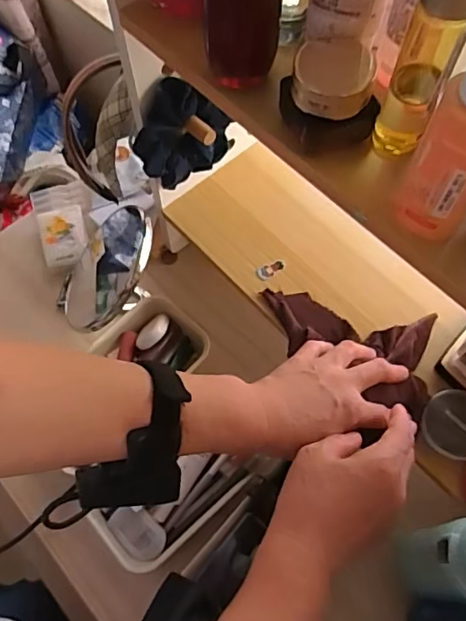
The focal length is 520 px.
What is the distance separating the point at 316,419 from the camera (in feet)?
1.271

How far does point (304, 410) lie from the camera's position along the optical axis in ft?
1.269

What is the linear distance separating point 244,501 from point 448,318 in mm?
262

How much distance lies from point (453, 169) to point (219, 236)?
0.341 m

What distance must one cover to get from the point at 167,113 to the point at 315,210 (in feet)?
0.696

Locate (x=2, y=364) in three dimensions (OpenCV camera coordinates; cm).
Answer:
(-11.9, 2.8, 26.6)

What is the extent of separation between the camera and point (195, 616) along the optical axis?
295mm

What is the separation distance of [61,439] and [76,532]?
11.26 inches

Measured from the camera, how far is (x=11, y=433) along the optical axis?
263mm

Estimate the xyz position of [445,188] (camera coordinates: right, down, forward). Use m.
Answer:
(0.099, -0.057, 0.250)

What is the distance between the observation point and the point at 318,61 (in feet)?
1.024

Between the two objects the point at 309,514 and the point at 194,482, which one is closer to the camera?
the point at 309,514

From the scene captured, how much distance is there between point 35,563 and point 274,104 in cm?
58.2

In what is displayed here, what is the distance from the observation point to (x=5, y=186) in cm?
82.2

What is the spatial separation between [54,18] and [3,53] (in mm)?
115

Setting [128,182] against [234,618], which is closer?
[234,618]

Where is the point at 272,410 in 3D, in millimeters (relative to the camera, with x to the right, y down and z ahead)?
(28, 72, 376)

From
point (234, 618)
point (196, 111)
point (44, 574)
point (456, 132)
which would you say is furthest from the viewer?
point (44, 574)

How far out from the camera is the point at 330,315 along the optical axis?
51.9cm

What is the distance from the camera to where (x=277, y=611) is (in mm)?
280

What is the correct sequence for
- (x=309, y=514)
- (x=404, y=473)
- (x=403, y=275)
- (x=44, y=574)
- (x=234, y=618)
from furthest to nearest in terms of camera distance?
(x=44, y=574)
(x=403, y=275)
(x=404, y=473)
(x=309, y=514)
(x=234, y=618)

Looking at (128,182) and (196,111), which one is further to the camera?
(128,182)

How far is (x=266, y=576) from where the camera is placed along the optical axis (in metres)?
0.295
